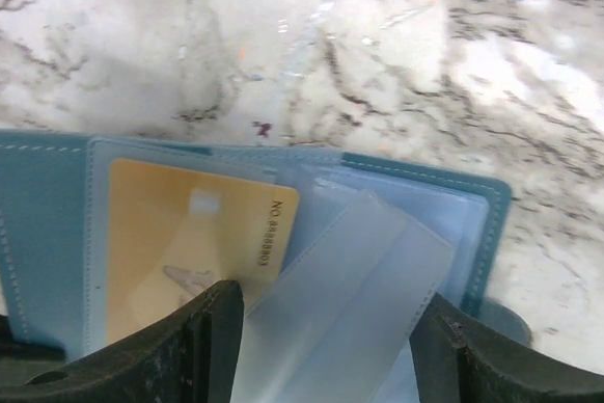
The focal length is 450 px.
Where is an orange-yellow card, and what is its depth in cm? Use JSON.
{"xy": [187, 241], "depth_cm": 13.7}
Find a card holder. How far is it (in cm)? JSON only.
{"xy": [31, 231], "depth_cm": 12.6}
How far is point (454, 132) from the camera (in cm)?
14.9
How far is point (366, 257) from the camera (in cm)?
14.1
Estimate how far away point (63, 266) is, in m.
0.133
